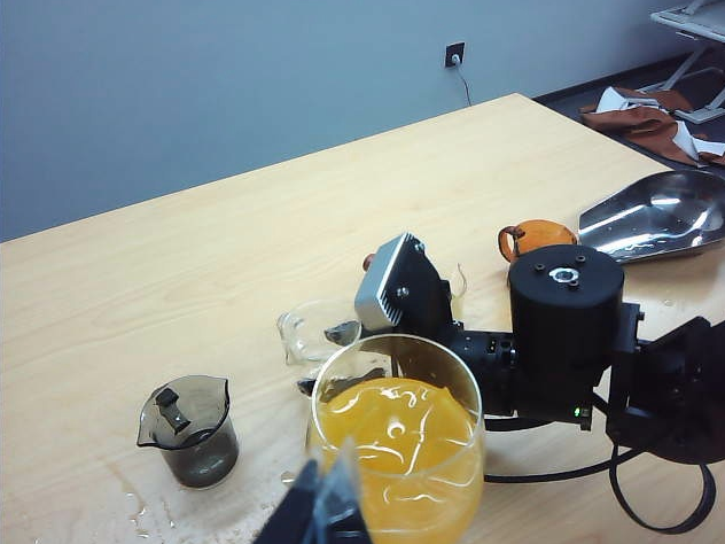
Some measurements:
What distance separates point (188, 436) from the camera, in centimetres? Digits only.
40.7

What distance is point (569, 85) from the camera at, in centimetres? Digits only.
268.4

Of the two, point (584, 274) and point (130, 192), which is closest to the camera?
point (584, 274)

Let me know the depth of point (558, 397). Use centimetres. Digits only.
31.2

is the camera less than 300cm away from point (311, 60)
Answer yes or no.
yes

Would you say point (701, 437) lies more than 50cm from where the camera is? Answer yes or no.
no

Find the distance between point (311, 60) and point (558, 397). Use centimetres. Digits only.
177.9

